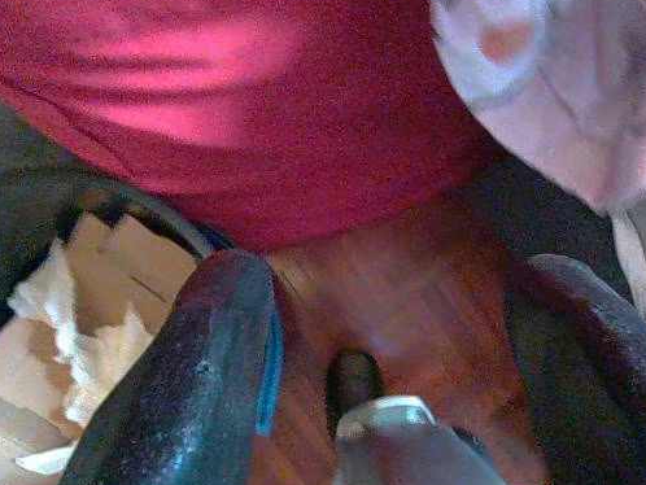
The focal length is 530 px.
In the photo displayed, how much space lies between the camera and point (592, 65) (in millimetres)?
264

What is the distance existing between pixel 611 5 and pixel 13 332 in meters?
0.531

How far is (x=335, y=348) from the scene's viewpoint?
640 mm

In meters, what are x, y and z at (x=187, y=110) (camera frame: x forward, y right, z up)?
(0.321, -0.082, 0.080)

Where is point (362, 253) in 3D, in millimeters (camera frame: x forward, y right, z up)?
(645, 48, -14)

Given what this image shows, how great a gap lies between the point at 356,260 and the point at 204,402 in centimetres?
58.5

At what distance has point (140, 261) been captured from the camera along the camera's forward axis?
45.2 cm

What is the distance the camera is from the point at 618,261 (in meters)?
0.405

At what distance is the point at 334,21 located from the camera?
11.02 inches

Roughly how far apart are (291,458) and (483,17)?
54.7 cm

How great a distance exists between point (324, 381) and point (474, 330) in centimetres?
19.5

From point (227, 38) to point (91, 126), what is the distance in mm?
111

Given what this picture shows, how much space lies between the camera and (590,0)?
230 mm

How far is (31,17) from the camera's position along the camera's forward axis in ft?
0.820

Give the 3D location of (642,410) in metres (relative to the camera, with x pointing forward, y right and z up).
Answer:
(0.059, 0.038, -0.020)

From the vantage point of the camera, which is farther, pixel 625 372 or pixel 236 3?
pixel 236 3

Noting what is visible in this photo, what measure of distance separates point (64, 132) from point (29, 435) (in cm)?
28.7

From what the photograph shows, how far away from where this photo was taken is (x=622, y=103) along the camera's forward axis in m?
0.274

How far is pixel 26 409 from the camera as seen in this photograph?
1.583 ft

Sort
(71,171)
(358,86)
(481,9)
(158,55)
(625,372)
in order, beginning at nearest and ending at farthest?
(625,372) < (481,9) < (158,55) < (358,86) < (71,171)

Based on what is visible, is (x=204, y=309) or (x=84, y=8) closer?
(x=204, y=309)

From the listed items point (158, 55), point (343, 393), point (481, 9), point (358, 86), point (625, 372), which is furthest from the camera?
point (343, 393)

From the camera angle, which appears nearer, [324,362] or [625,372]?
[625,372]
